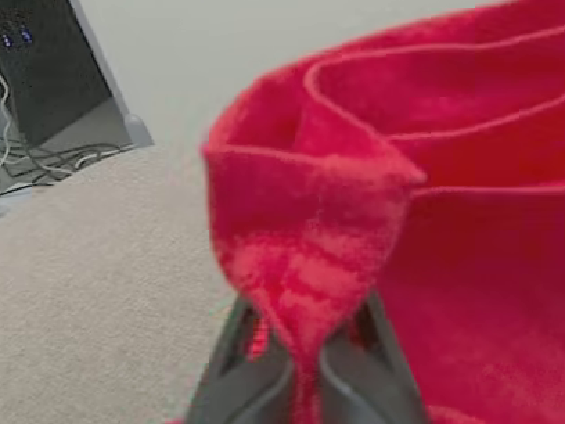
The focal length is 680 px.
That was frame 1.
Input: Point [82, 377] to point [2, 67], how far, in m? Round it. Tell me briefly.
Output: It comes to 1.49 m.
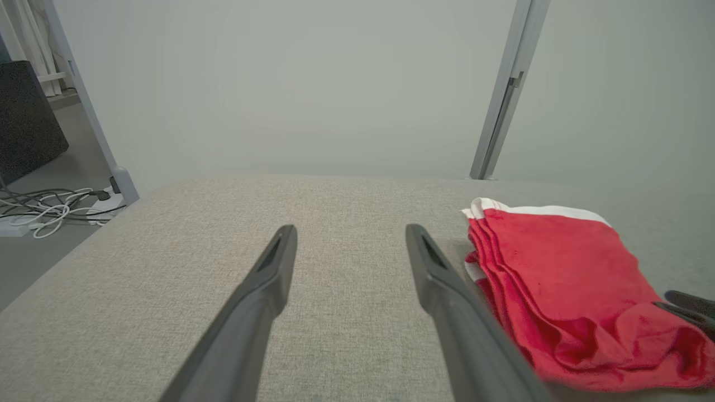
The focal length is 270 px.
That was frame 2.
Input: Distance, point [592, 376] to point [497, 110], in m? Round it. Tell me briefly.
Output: 0.67 m or so.
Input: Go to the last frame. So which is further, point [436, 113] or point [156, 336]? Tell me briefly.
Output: Point [436, 113] is more distant.
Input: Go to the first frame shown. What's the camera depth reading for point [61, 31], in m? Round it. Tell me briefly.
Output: Point [61, 31] sits about 1.76 m away.
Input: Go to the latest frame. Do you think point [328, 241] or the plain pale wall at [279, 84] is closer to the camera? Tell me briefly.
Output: Should be point [328, 241].
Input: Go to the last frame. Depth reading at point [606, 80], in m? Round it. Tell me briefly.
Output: 0.63 m or so.
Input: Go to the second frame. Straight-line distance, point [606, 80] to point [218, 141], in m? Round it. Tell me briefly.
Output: It's about 1.00 m.
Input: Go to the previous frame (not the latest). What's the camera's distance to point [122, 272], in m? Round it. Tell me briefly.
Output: Approximately 0.42 m.
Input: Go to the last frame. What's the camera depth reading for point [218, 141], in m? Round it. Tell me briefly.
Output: I'd say 0.73 m.
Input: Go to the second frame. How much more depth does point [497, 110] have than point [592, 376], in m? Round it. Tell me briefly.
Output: Approximately 0.53 m.
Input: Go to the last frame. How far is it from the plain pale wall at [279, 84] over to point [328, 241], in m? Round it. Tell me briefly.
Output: Roughly 0.53 m.
